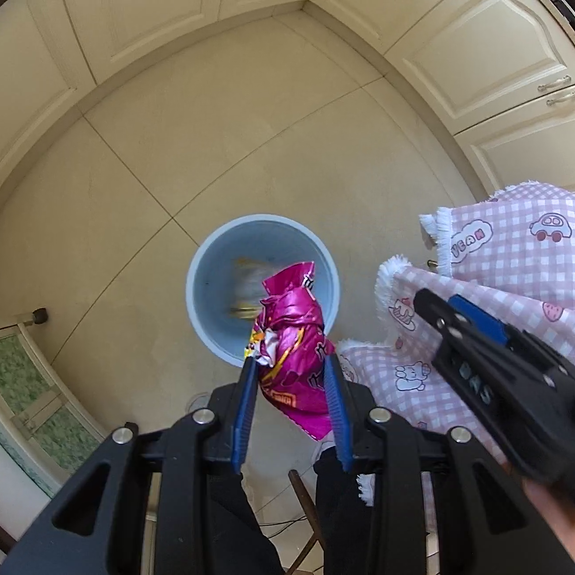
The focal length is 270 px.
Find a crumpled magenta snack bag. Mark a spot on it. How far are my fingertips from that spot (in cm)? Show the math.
Where the fingertips would meet: pixel (289, 366), depth ≈ 13.1 cm
Crumpled magenta snack bag: pixel (294, 349), depth ≈ 11.6 cm
Ahead = object depth - fingertip depth = 11.6 - 13.1 = -1.5 cm
Right of the fingertips ≈ 0.2 cm
Down from the fingertips ≈ -1.2 cm
Straight-line distance = √(ahead² + right² + down²) = √((-1.5)² + 0.2² + (-1.2)²) = 1.9 cm
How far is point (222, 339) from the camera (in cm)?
47.9
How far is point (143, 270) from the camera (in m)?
0.586
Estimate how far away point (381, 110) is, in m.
0.755
